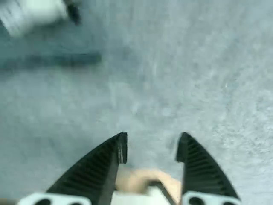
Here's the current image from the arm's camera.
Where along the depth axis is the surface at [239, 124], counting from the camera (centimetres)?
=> About 16.8 centimetres.
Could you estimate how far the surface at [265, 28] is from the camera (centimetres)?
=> Roughly 13.2 centimetres.
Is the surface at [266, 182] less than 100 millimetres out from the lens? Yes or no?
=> No.
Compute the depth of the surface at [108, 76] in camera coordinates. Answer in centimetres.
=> Close to 15.2 centimetres.
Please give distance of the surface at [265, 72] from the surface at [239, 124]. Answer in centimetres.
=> Estimated: 4.8 centimetres.
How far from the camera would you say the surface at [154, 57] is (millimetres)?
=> 144 millimetres or so.
